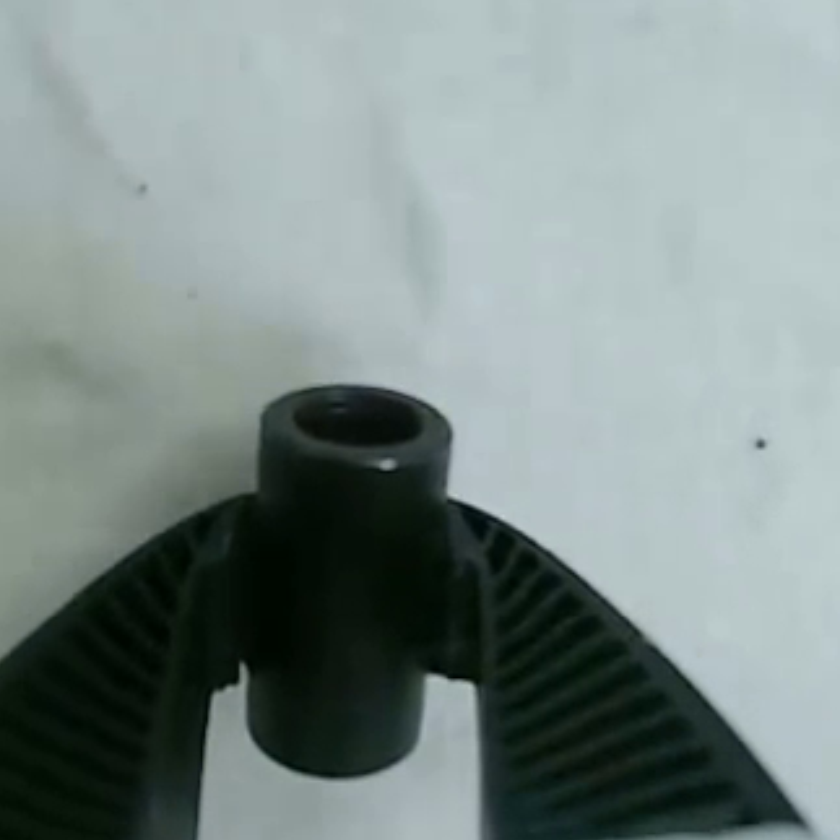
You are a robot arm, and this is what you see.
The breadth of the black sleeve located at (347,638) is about 2.3 cm.
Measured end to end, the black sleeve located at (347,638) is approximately 4.3 cm.
